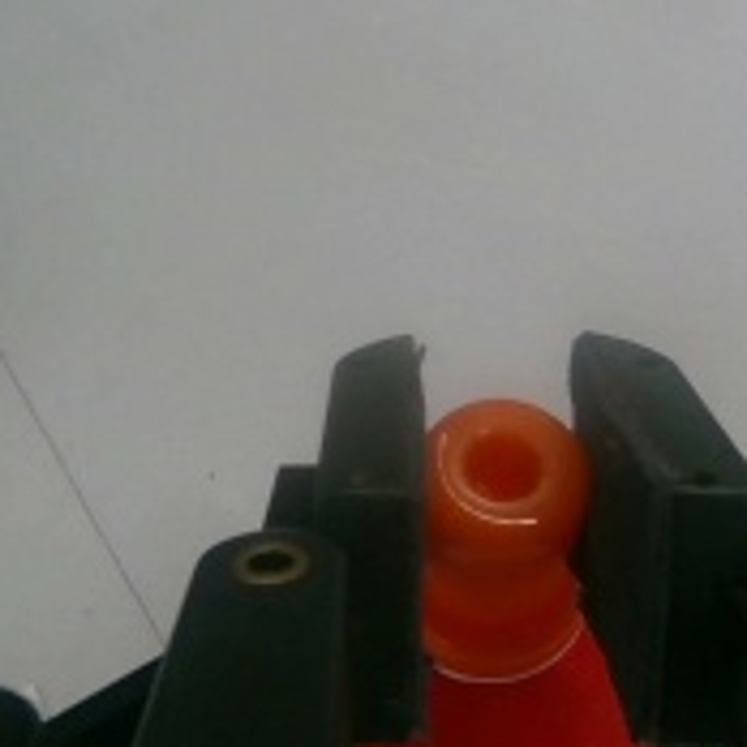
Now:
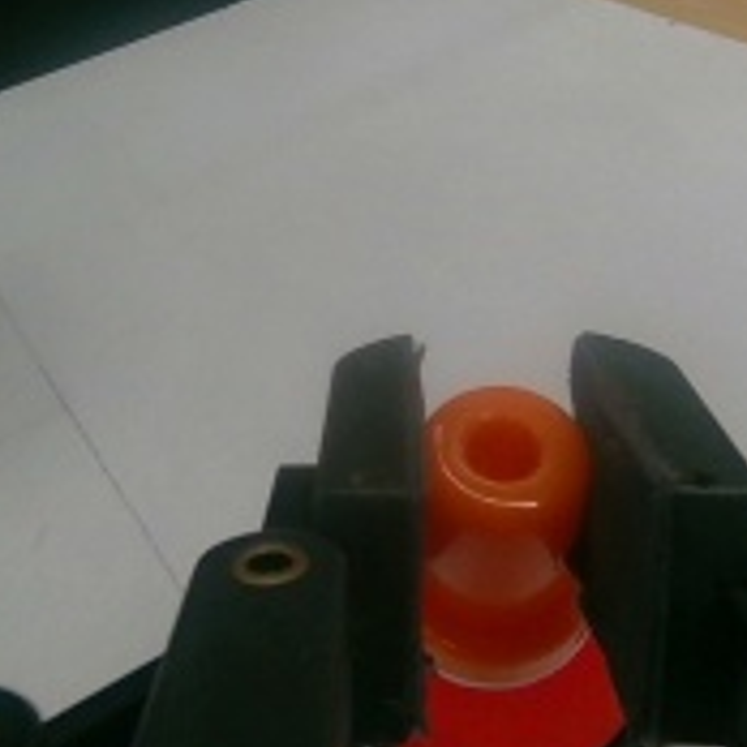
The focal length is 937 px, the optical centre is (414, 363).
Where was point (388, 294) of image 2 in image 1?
[364, 175]
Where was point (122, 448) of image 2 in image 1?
[34, 351]
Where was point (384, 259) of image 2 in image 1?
[359, 134]
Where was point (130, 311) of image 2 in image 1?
[51, 182]
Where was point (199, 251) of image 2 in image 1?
[137, 113]
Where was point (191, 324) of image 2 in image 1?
[124, 201]
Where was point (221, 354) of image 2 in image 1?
[159, 239]
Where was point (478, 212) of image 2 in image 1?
[473, 83]
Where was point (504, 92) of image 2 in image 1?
out of view
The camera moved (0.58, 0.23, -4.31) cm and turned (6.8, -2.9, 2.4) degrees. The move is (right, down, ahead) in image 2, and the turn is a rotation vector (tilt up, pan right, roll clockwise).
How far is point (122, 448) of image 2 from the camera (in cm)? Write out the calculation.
Same point in image 1: (34, 351)
Lens distortion: small
Corrected for the turn = (34, 351) rotated by (-6.8, 2.9, -2.4) degrees = (88, 477)
Shift in x = 88 - 122 = -34 px
Pixels from centre = 88 - 414 = -326 px
Depth = (focal length * move right - pixels from centre * move ahead) / shift = (937 * 0.58 - (-326) * (-4.31)) / (-34) = (543.46 - 1405.06) / (-34) = -861.6 / (-34) = 25.3 cm
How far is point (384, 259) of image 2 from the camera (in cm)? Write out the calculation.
Same point in image 1: (359, 134)
Lens distortion: small
Corrected for the turn = (359, 134) rotated by (-6.8, 2.9, -2.4) degrees = (400, 251)
Shift in x = 400 - 384 = 16 px
Pixels from centre = 400 - 414 = -14 px
Depth = (focal length * move right - pixels from centre * move ahead) / shift = (937 * 0.58 - (-14) * (-4.31)) / 16 = (543.46 - 60.34) / 16 = 483.12 / 16 = 30.2 cm
